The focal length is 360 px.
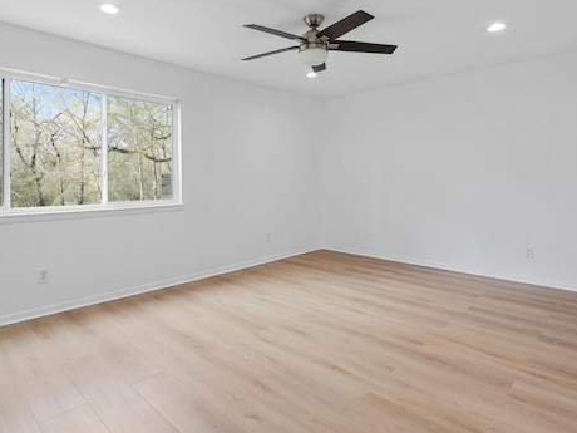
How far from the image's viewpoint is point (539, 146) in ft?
13.4

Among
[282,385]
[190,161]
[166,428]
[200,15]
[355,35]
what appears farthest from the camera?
[190,161]

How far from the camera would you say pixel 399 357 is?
258 cm

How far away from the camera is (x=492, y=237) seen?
448 centimetres

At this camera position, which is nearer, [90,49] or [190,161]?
[90,49]

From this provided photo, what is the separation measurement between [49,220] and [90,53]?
163 cm

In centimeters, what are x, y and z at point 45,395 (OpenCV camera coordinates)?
(-137, 100, 202)

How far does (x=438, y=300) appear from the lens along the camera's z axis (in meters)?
3.68

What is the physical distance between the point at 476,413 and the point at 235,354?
144cm

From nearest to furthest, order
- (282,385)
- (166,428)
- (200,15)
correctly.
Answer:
(166,428) → (282,385) → (200,15)

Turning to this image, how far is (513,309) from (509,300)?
250 millimetres

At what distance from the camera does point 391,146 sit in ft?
17.0

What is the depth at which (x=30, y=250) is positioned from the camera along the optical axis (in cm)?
297

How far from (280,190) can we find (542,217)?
3173 millimetres

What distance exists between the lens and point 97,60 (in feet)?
10.6

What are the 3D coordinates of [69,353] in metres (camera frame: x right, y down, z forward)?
(-1.54, 0.95, 2.49)

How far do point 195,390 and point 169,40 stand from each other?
2.88 meters

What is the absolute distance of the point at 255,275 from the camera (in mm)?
4509

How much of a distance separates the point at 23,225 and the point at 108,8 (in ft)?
6.34

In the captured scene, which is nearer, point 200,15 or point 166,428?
point 166,428

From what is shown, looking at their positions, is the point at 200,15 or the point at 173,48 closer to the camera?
the point at 200,15

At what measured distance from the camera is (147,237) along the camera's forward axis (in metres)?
3.78

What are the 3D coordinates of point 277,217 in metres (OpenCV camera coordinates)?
(-0.18, 0.00, 5.34)
